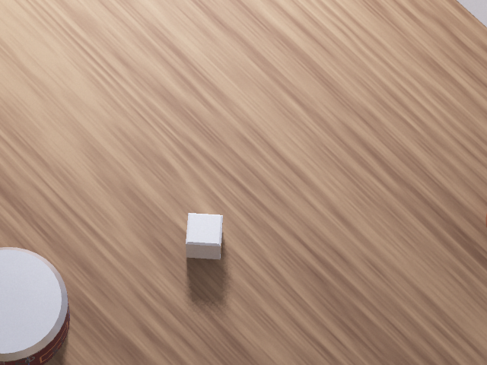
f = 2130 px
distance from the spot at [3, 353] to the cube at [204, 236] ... 16 cm
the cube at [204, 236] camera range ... 147 cm
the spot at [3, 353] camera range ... 142 cm
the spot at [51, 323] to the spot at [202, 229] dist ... 13 cm
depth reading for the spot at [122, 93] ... 155 cm
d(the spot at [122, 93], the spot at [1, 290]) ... 19 cm
